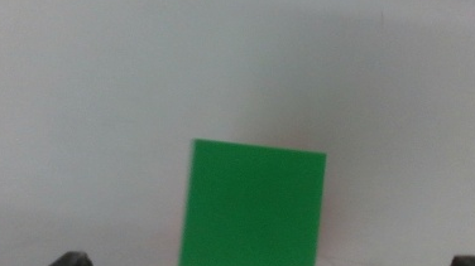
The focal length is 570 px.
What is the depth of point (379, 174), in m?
0.306
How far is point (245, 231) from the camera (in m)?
0.201
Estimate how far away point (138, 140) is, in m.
0.312
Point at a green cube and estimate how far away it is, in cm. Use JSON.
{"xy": [257, 184], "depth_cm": 20.2}
